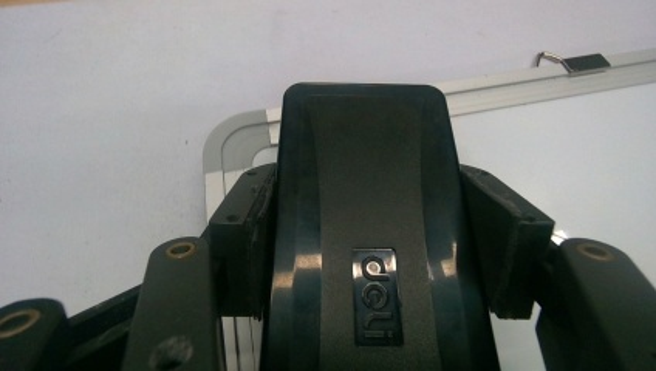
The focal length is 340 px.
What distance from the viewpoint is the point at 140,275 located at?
0.372 feet

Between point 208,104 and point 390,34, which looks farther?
point 390,34

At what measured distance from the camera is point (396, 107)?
93 millimetres

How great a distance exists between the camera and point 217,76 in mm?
159

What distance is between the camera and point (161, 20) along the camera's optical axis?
179 millimetres

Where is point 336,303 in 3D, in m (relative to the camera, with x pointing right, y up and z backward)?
(0.002, -0.024, -0.068)

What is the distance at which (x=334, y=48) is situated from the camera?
168 millimetres

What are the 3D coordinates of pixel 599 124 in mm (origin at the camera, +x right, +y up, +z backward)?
(109, 25, -134)

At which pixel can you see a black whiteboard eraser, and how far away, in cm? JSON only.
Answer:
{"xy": [364, 172], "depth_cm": 8.3}

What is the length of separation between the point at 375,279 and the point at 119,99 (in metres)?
0.14

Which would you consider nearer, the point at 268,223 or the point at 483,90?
the point at 268,223

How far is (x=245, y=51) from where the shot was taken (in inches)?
6.59

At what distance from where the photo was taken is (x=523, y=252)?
0.219 ft

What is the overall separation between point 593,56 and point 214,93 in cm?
16.7

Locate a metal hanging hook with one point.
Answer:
(562,59)

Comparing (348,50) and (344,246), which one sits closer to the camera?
(344,246)

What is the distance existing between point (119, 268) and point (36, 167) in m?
0.06

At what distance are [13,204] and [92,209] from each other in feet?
0.10

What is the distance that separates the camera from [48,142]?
0.14 meters
